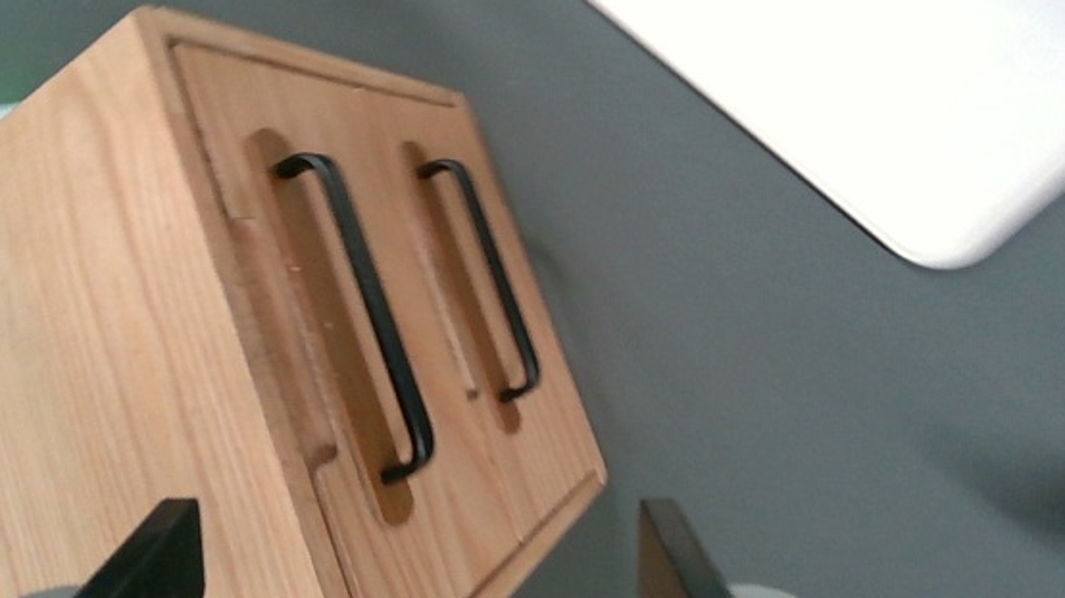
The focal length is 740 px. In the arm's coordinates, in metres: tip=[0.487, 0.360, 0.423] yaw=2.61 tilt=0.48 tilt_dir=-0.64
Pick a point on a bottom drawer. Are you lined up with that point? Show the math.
Bottom drawer: pixel (481, 275)
Where the gripper would land: (726, 283)
Error right in the image ≈ -0.149 m
Error up in the image ≈ 0.012 m
Image right, in the arm's axes = (cos(yaw), sin(yaw)) = (cos(2.61), sin(2.61)) = (-0.862, 0.507)
Image up, in the arm's axes = (-sin(yaw), cos(yaw)) = (-0.507, -0.862)
Move = error right × image right + error up × image up = -0.149 × (-0.862, 0.507) + 0.012 × (-0.507, -0.862) = (0.122, -0.086) m
Target = tip + move = (0.487, 0.360) + (0.122, -0.086) = (0.609, 0.274) m
Distance to move = √(0.122² + (-0.086)²) = 0.149 m
Lined up (within 0.02 m)? 0.149 ≥ 0.02, so no
